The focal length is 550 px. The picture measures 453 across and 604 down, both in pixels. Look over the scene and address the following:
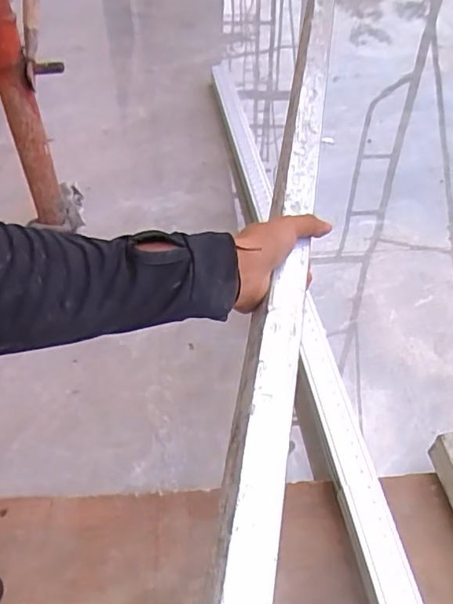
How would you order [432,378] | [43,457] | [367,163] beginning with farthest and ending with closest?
[367,163] > [432,378] > [43,457]

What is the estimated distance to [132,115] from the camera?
115.5 centimetres

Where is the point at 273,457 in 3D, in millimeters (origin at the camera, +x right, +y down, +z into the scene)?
(33, 109, 376)

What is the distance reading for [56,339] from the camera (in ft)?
1.281

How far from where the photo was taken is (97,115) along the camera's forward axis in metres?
1.175

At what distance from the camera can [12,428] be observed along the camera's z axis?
60.6 centimetres

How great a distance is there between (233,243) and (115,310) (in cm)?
11.3

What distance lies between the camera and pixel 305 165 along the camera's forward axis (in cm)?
59.1

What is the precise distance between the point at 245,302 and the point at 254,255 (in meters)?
0.042

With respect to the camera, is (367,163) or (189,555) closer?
(189,555)

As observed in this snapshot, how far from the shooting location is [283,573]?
0.481 metres

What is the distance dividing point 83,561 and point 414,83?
1.237 metres

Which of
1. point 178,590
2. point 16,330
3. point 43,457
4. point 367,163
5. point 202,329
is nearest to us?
point 16,330

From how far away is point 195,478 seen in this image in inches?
21.89

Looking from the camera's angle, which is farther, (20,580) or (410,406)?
(410,406)

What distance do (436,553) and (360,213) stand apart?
556 mm

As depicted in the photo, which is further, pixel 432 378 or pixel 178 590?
pixel 432 378

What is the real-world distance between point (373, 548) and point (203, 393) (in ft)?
0.851

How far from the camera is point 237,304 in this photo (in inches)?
18.42

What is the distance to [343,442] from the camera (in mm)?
535

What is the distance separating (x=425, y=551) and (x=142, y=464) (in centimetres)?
29.3

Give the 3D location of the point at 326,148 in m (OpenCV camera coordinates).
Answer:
(0.187, -0.283, 1.049)

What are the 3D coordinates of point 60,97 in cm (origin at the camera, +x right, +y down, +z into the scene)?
(-35.6, -43.5, 122.6)
